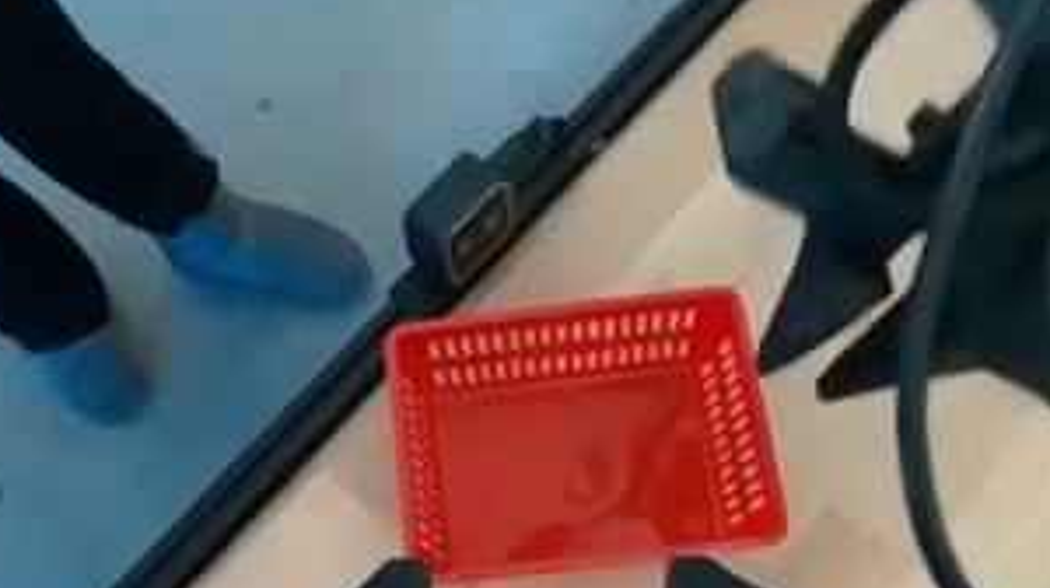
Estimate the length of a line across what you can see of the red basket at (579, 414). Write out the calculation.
Physical size ≈ 11.7 cm
Edges: (570, 307), (600, 565)
Apparent size = √((600 - 570)² + (565 - 307)²) = 260 px
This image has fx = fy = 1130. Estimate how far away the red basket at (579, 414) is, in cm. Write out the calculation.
Depth = focal length × physical size / apparent size = 1130 × 11.7 / 260 = 50.9 cm
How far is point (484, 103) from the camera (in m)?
1.594
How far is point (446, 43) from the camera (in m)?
1.633
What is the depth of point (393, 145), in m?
1.588
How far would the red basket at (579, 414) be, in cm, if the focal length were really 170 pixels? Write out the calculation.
Depth = focal length × physical size / apparent size = 170 × 11.7 / 260 = 7.6 cm
